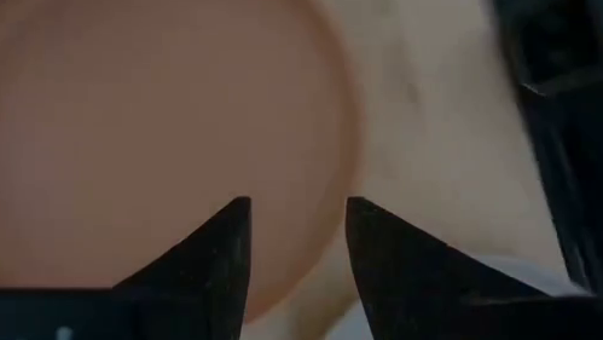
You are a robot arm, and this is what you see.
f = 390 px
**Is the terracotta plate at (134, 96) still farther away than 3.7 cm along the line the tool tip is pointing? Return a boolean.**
True

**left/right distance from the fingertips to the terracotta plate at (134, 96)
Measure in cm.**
6.8 cm to the left.

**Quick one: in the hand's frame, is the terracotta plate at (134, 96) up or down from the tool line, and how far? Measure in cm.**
2.0 cm up.

